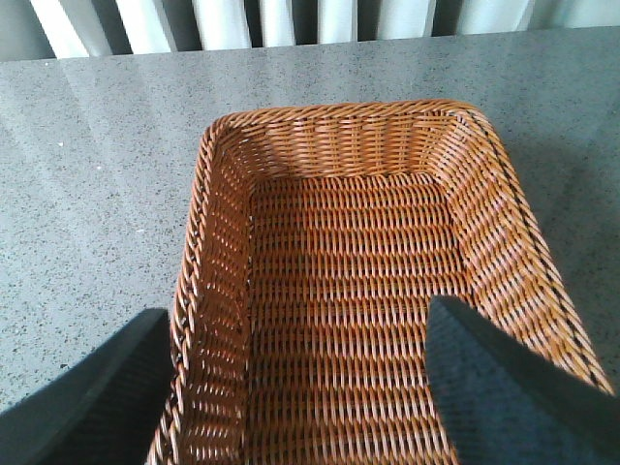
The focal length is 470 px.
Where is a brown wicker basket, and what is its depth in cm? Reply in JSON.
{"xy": [218, 195], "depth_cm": 38.0}
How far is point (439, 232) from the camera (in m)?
0.396
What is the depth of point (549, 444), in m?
0.068
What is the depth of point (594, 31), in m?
0.613
